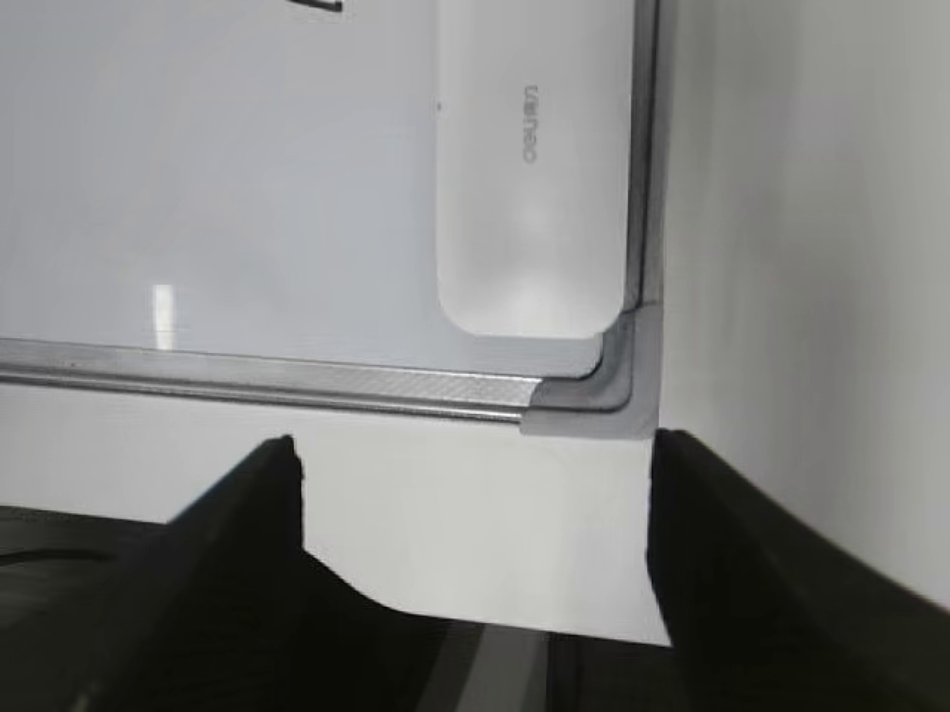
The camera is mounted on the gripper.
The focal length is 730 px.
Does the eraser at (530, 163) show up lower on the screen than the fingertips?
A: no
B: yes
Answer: A
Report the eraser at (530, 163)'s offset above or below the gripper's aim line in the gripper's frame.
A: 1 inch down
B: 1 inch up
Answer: B
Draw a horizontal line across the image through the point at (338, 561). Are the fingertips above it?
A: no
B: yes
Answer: B
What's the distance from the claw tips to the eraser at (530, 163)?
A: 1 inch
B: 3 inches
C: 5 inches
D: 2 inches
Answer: C
